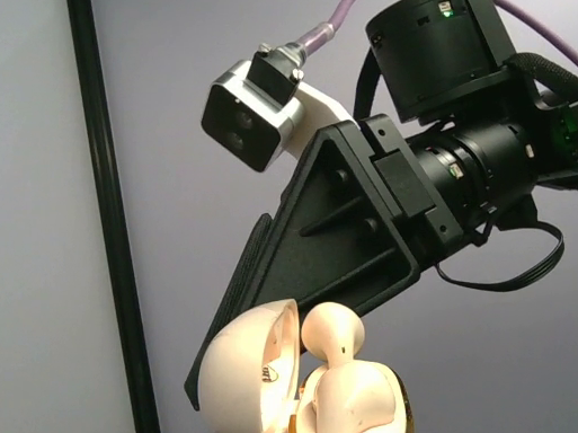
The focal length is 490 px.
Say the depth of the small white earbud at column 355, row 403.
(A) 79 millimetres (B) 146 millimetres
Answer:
A
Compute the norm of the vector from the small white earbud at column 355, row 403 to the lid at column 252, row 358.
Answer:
18 millimetres
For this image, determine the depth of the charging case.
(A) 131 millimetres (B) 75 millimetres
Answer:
B
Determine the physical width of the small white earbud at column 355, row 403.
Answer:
13 millimetres
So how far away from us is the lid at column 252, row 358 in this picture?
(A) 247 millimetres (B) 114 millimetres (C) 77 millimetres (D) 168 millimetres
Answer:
C
